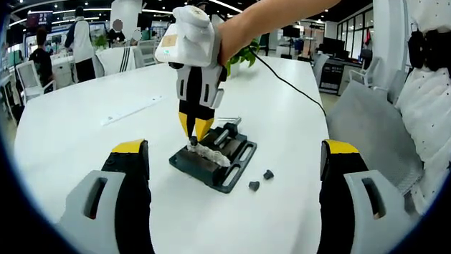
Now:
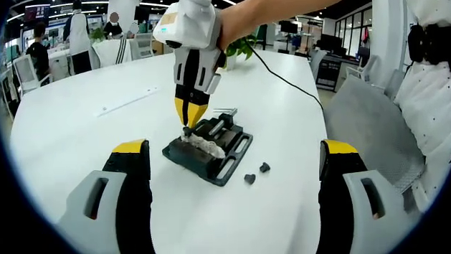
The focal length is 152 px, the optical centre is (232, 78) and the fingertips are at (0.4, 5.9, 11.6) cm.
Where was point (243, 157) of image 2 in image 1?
[247, 165]
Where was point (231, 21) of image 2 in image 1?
[230, 37]
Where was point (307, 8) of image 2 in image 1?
[305, 14]
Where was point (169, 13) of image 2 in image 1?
[169, 34]
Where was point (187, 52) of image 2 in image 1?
[189, 68]
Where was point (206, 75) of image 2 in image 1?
[210, 91]
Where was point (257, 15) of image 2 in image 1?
[254, 27]
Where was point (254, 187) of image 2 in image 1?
[258, 194]
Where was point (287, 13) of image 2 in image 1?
[285, 22]
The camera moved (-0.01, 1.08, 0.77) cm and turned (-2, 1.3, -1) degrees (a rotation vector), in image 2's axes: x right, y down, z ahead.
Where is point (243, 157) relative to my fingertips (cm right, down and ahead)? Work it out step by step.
Match in image 1: (247, 165)
Lens distortion: too large to triangulate
Depth by eye ≈ 26.6 cm
Right of the camera ≈ 2.2 cm
Down from the camera ≈ 15.4 cm
Offset = (right, down, depth) − fingertips = (2.2, 15.4, 26.6) − (0.4, 5.9, 11.6) = (1.8, 9.5, 15.0) cm
Between the fingers? no
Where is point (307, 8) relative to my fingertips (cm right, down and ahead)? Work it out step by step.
Match in image 1: (305, 14)
Lens distortion: too large to triangulate
Depth by eye ≈ 21.4 cm
Right of the camera ≈ 12.8 cm
Down from the camera ≈ -11.8 cm
Offset = (right, down, depth) − fingertips = (12.8, -11.8, 21.4) − (0.4, 5.9, 11.6) = (12.4, -17.7, 9.8) cm
Between the fingers? no
